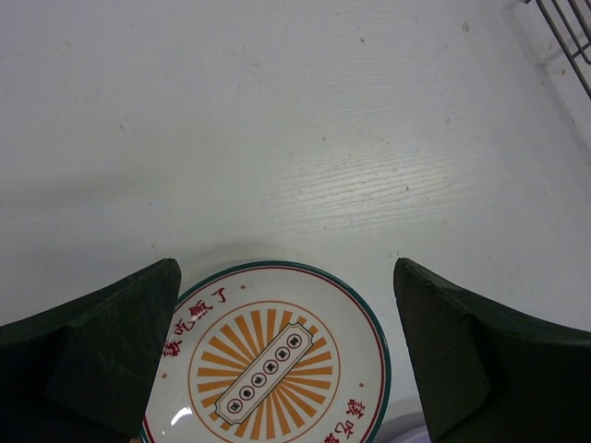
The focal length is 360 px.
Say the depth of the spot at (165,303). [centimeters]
Roughly 13.4 cm.
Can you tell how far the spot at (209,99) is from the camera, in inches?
Roughly 10.8 in.
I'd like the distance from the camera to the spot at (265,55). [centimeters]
Roughly 28.0 cm.
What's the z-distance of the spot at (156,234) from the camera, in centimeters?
Roughly 27.3 cm.
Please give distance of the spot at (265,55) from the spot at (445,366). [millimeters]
Roughly 259 mm.
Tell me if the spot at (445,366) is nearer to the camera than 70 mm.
No.
